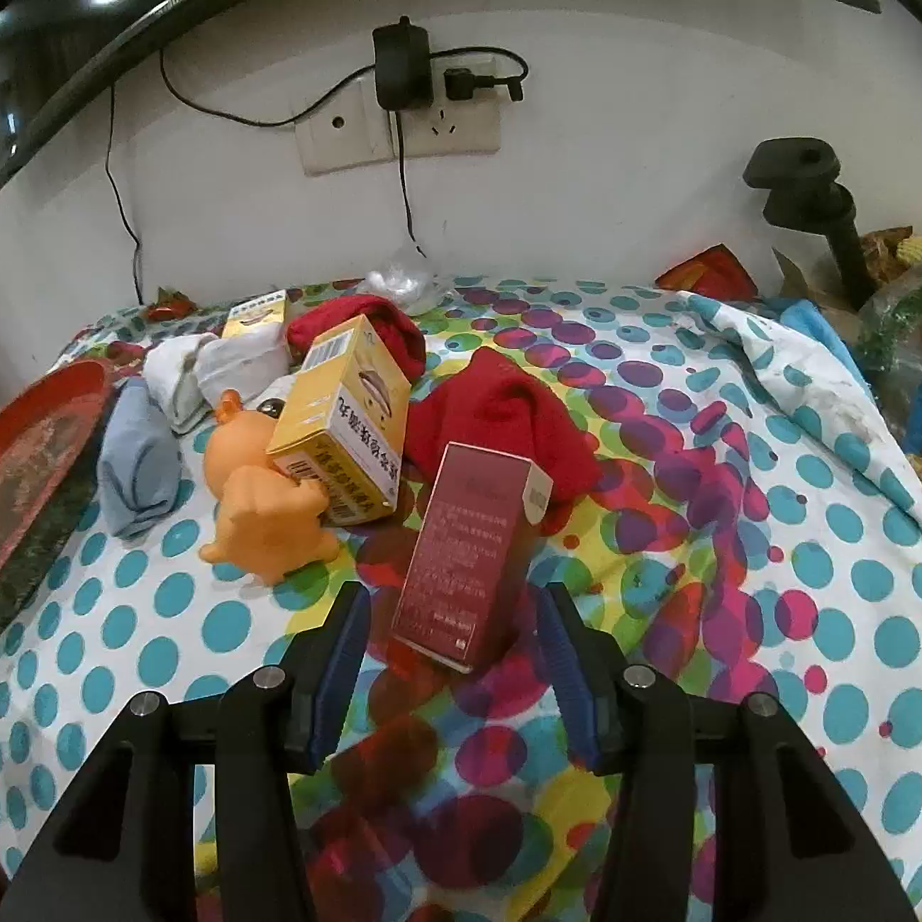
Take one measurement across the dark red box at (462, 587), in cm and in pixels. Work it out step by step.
True span ≈ 6.4 cm
Edges: (440, 663), (503, 451)
Span in pixels = √((503 - 440)² + (663 - 451)²) = 221 px
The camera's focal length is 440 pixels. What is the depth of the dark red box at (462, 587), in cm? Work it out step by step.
Distance = focal length · true span / span in pixels = 440 · 6.4 / 221 = 12.7 cm
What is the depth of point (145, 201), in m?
0.321
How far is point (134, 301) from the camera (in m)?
0.427
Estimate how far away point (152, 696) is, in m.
0.063
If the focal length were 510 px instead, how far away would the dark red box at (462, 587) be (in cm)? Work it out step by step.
Distance = focal length · true span / span in pixels = 510 · 6.4 / 221 = 14.8 cm
